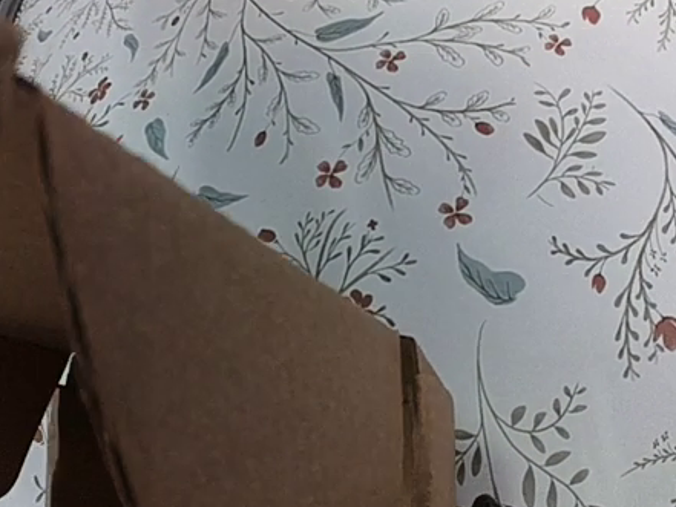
Distance between the point at (360, 296) and the point at (68, 72) please
(in mm) 272
Taking the point at (391, 126) as the closer one, how much farther is the point at (68, 72) in mm? 104
The point at (593, 221) and the point at (118, 46): distance in mm? 297
How much is the distance from the point at (523, 481) to the point at (391, 126) in mm? 144
How far does the point at (360, 296) lie from the point of view of this shot in mm? 188
